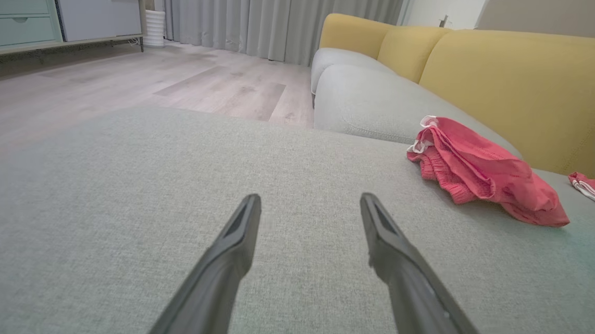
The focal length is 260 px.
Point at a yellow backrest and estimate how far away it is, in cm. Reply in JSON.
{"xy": [548, 87], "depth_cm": 70.9}
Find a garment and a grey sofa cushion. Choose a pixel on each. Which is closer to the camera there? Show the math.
Garment: pixel (472, 166), depth ≈ 28.3 cm
Grey sofa cushion: pixel (372, 105), depth ≈ 75.7 cm
Comparison: 28.3 < 75.7
Closer: garment
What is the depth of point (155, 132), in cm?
34.5
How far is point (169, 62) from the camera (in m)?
2.30
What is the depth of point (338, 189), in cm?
28.5
